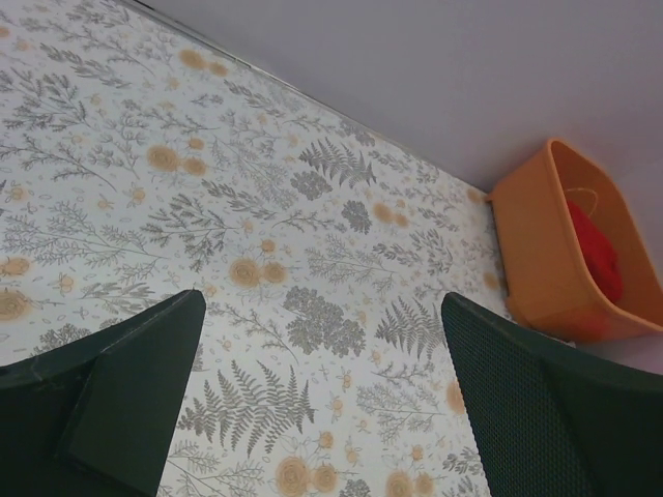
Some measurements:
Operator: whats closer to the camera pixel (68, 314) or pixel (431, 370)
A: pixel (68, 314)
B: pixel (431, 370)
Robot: A
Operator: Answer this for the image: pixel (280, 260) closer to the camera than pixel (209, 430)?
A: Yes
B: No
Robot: B
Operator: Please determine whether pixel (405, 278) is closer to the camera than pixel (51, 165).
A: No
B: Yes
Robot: A
